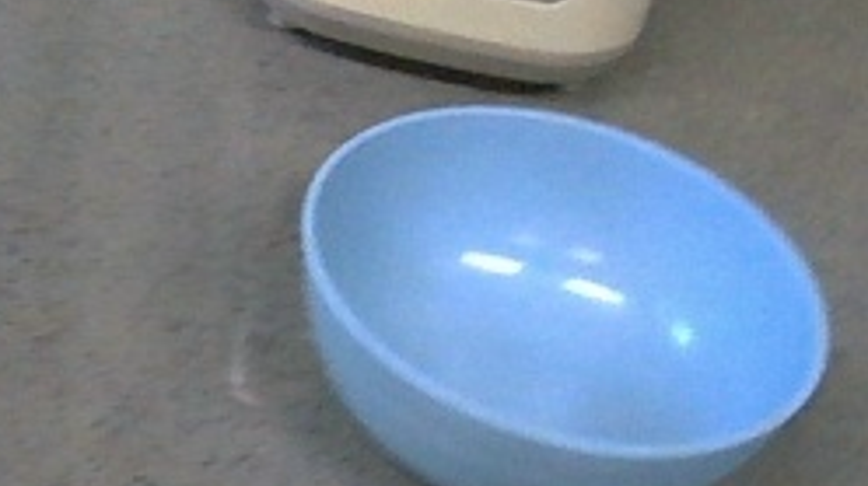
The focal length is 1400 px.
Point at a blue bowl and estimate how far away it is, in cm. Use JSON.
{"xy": [561, 319], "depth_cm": 40.7}
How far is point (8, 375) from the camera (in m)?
0.378
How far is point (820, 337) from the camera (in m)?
0.343
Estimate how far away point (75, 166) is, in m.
0.454
